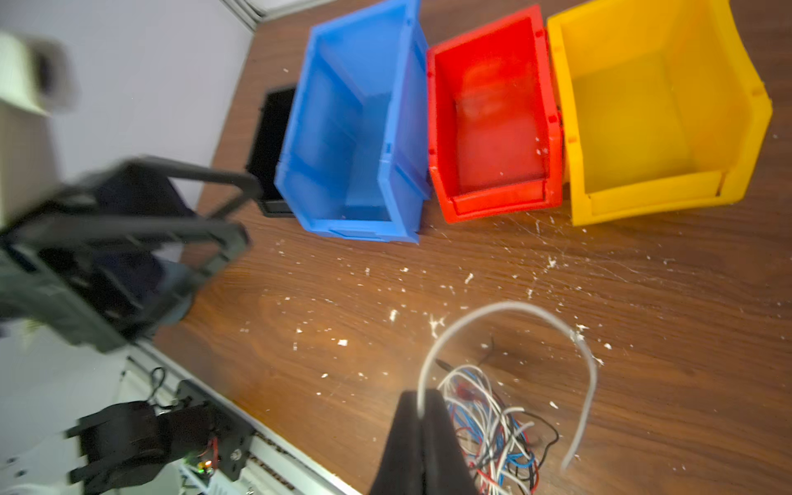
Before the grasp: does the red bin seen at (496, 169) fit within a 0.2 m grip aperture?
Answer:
yes
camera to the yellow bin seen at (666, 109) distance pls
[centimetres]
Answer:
27.9 cm
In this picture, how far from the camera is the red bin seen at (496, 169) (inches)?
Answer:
13.5 in
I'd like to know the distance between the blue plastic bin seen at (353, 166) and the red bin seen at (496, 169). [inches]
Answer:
8.7 in
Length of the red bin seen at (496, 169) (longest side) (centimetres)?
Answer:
19.4 cm
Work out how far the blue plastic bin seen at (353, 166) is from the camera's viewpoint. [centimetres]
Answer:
43.9 cm
